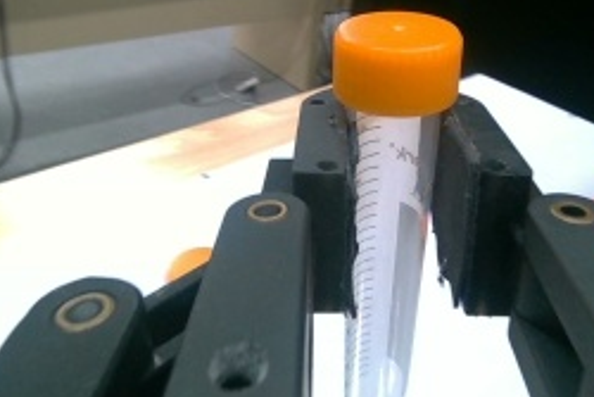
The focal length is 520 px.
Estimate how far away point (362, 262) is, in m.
0.095
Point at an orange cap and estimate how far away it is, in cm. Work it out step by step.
Location: (395, 72)
Endpoints: (333, 64), (459, 64)
Size in pixels = 459 - 333 = 126 px
Physical size ~ 2.2 cm
Distance = focal length * physical size / size in pixels = 520 * 2.2 / 126 = 9.1 cm
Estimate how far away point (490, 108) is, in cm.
57.4
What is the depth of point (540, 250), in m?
0.069
